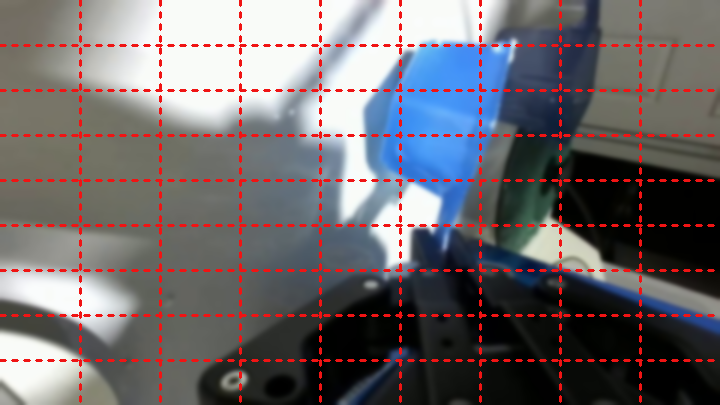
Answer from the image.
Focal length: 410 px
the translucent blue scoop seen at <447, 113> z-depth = 6.1 inches
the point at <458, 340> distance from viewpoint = 3.5 inches
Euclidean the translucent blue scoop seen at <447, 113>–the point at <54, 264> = 5.4 inches
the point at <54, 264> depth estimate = 4.7 inches
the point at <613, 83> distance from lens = 59.0 inches
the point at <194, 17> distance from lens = 5.1 inches
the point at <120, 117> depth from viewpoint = 4.8 inches
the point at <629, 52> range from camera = 56.0 inches
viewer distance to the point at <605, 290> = 4.6 inches
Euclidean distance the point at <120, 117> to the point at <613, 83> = 68.5 inches
